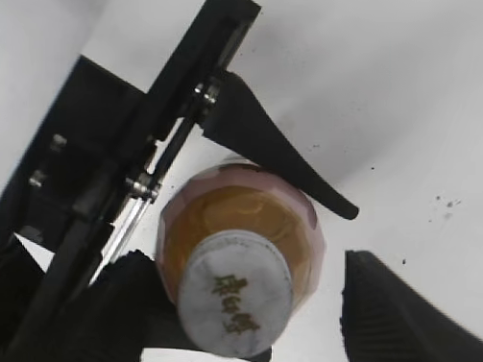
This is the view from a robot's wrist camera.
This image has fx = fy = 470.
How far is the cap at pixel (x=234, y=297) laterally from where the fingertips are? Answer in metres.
0.003 metres to the left.
